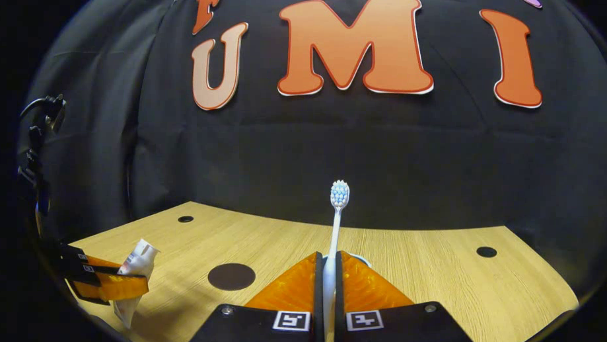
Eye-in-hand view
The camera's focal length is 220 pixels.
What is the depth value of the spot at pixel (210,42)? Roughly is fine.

roughly 590 millimeters

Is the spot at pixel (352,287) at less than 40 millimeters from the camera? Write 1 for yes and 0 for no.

0

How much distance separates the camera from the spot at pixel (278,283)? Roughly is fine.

roughly 103 millimeters

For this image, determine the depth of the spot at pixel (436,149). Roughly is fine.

roughly 412 millimeters

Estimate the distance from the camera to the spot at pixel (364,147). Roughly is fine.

roughly 483 millimeters

